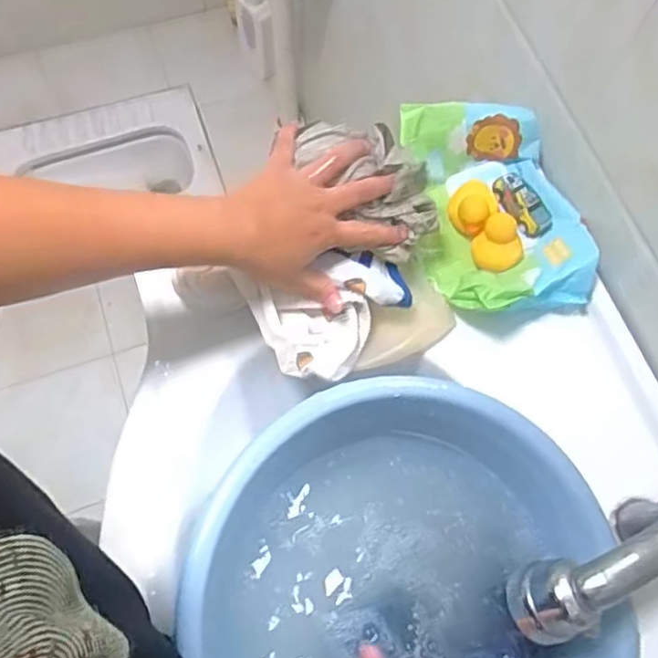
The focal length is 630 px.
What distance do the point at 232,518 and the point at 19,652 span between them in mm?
318

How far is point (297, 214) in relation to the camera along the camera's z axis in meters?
0.49

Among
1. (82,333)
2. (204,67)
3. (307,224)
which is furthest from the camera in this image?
(204,67)

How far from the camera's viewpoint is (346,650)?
51.4cm

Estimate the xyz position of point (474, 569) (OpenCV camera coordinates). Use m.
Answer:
(0.124, 0.206, 0.541)

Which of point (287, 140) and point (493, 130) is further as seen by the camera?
point (493, 130)

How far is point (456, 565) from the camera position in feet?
1.78

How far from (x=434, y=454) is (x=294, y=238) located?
233 millimetres

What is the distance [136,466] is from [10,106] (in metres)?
1.76

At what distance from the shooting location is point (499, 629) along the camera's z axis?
524mm

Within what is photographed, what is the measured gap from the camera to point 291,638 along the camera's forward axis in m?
0.52

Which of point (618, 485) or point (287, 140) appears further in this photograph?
point (618, 485)

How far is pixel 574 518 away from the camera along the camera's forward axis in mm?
530

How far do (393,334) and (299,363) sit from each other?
0.309 ft

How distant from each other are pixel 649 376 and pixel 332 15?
912 mm

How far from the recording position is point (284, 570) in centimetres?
53.4

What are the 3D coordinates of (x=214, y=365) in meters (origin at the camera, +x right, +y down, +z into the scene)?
(-0.105, 0.033, 0.578)

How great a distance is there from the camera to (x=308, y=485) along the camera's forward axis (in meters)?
0.56

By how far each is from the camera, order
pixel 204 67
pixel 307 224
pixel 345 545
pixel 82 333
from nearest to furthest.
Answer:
pixel 307 224
pixel 345 545
pixel 82 333
pixel 204 67

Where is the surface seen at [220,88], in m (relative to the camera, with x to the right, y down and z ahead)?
(-0.317, -0.700, 1.844)

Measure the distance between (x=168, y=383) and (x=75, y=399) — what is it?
36.89 inches

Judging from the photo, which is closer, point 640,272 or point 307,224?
point 307,224

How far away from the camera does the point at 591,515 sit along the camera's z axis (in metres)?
0.52
